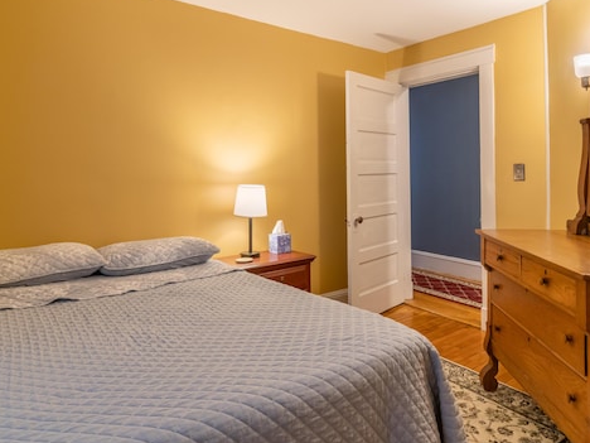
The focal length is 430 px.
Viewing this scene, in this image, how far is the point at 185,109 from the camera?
9.73 feet

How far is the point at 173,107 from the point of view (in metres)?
2.92

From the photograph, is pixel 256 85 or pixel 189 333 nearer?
pixel 189 333

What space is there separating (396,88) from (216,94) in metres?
1.67

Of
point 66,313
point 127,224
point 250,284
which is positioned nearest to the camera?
point 66,313

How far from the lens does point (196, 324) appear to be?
5.03 feet

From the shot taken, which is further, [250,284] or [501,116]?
[501,116]

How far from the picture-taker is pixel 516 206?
10.1 ft

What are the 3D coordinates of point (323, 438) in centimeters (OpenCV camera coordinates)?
(7, 53, 106)

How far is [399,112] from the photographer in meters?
3.88

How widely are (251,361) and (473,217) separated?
13.8ft

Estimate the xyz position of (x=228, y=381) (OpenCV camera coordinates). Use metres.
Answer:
(-0.16, 0.40, 1.08)

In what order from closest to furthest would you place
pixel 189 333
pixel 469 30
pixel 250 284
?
pixel 189 333
pixel 250 284
pixel 469 30

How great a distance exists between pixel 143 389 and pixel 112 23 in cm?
240

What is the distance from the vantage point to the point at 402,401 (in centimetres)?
124

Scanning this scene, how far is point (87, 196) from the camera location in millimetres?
2642

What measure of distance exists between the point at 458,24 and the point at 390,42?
64cm

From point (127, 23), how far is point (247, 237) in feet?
5.39

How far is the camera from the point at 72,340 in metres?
1.43

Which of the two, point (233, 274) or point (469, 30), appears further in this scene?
point (469, 30)

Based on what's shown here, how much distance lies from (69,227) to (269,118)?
1.60m

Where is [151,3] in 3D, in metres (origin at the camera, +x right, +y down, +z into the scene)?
(-0.92, -1.42, 2.80)

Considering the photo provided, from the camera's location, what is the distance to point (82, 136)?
8.57ft
